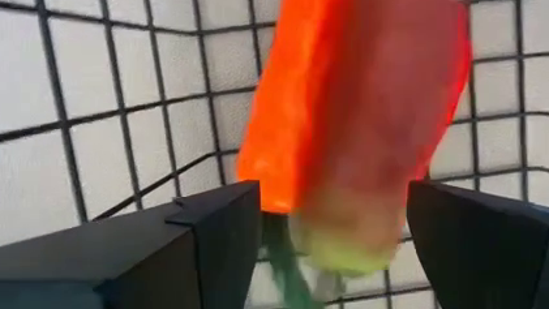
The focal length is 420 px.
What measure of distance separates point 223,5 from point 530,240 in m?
0.17

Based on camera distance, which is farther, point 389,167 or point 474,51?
point 474,51

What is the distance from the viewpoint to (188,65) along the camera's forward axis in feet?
0.67

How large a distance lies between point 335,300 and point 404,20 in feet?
0.49

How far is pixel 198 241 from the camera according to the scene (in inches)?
2.51

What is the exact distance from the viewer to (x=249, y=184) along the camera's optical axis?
0.10m

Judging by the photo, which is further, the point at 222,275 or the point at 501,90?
the point at 501,90

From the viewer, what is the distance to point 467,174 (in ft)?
0.71

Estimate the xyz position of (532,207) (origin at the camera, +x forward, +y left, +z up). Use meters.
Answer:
(0.071, -0.045, -0.009)

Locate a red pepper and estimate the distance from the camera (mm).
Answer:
(397,117), 138 mm

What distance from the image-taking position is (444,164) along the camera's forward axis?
215 millimetres

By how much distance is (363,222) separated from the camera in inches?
5.88

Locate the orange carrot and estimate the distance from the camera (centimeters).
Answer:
(304, 64), 16.1 centimeters

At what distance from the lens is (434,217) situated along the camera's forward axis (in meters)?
0.10

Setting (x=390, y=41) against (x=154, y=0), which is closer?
(x=390, y=41)

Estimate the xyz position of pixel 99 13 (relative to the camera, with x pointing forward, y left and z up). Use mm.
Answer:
(198, 82, 66)

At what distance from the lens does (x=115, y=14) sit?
19.8 centimetres

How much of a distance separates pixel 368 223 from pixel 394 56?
2.30 inches
